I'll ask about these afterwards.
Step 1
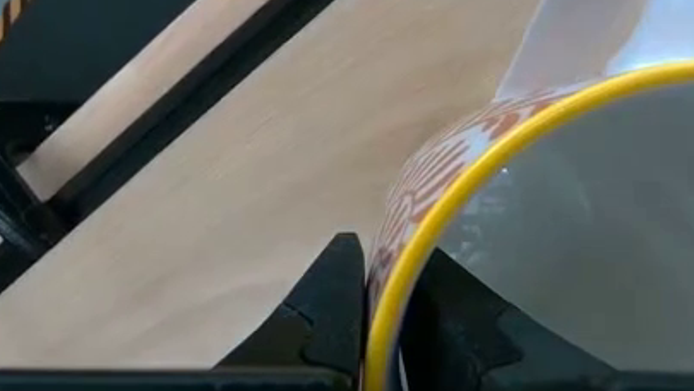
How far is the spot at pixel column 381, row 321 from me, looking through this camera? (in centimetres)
7 centimetres

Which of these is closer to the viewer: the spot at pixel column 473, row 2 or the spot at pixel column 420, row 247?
the spot at pixel column 420, row 247

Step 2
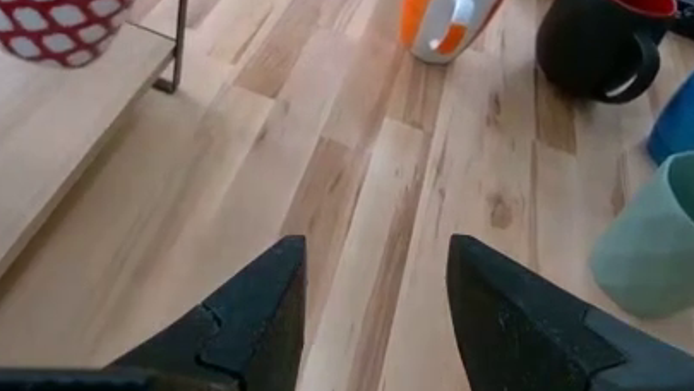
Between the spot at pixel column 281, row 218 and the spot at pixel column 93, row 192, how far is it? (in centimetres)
12 centimetres

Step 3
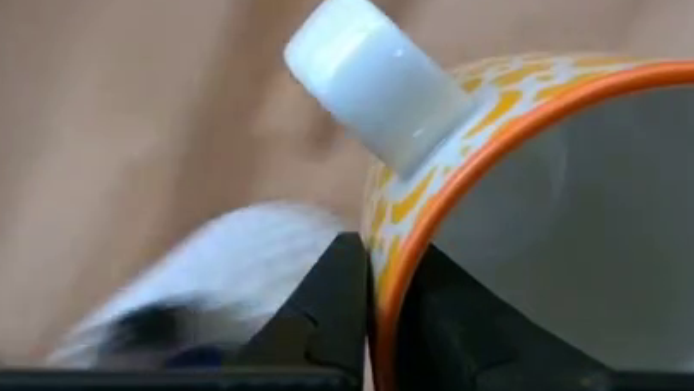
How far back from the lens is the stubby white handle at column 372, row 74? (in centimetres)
8 centimetres

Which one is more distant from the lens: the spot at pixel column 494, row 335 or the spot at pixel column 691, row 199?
the spot at pixel column 691, row 199

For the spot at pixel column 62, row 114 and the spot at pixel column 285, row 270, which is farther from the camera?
the spot at pixel column 62, row 114

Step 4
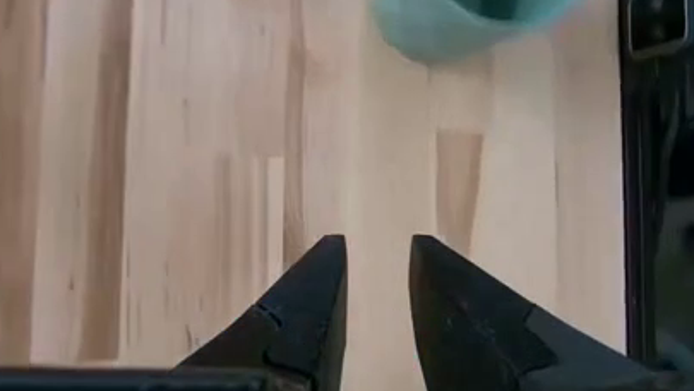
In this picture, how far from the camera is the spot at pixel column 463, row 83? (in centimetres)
35 centimetres

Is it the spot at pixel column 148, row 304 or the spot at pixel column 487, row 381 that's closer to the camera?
the spot at pixel column 487, row 381

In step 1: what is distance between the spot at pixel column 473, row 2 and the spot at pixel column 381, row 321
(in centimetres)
12 centimetres

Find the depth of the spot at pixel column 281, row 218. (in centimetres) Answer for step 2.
38 centimetres

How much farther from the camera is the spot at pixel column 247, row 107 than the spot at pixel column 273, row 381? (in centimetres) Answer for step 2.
36 centimetres

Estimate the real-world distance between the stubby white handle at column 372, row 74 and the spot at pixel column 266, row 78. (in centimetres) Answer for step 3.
21 centimetres

